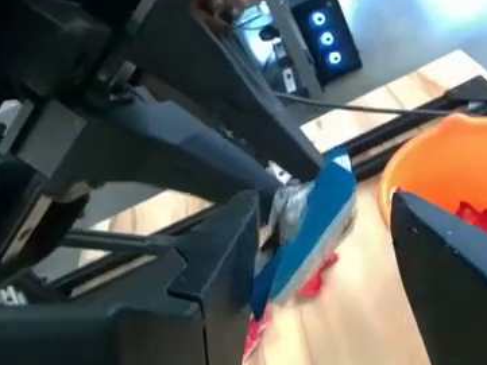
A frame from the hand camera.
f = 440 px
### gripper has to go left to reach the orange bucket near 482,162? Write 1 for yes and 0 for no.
0

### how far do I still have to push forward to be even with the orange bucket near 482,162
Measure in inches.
13.3 inches

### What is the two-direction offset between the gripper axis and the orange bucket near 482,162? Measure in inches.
7.5 inches to the right, 5.2 inches down

